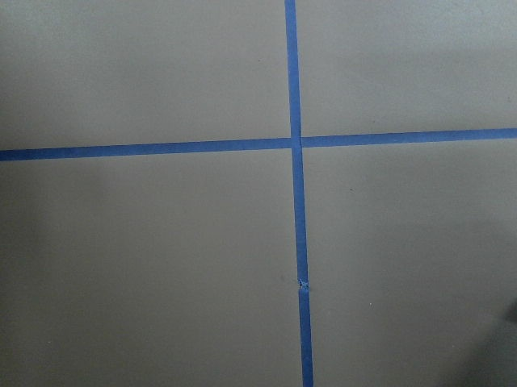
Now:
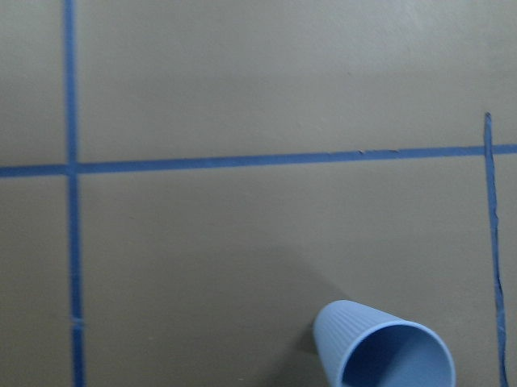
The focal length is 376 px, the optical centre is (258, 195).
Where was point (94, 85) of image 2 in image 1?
[315, 63]
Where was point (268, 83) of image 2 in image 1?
[479, 57]
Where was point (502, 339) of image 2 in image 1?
out of view
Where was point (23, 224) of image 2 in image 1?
[253, 194]
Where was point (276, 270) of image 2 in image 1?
[487, 242]
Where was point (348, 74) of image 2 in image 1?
out of view
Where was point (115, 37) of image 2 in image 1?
[334, 15]
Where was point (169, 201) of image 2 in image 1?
[385, 174]
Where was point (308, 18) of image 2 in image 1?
out of view
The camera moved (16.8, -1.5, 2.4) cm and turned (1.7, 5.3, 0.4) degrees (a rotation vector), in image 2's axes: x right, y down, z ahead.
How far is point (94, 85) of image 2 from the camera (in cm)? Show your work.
Match in image 1: (315, 63)
Lens distortion: small
With the camera's turn undone = (315, 63) rotated by (-1.7, -5.3, -0.4) degrees = (279, 76)
Parallax in x = 279 - 94 = 185 px
Pixels from centre = 279 - 258 = 21 px
Depth = (focal length * move right - pixels from centre * move ahead) / parallax = (376 * 16.8 - 21 * 2.4) / 185 = (6316.8 - 50.4) / 185 = 6266.4 / 185 = 33.9 cm
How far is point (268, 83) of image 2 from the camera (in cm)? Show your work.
Match in image 1: (479, 57)
Lens distortion: small
With the camera's turn undone = (479, 57) rotated by (-1.7, -5.3, -0.4) degrees = (432, 74)
Parallax in x = 432 - 268 = 164 px
Pixels from centre = 432 - 258 = 174 px
Depth = (focal length * move right - pixels from centre * move ahead) / parallax = (376 * 16.8 - 174 * 2.4) / 164 = (6316.8 - 417.6) / 164 = 5899.2 / 164 = 36.0 cm
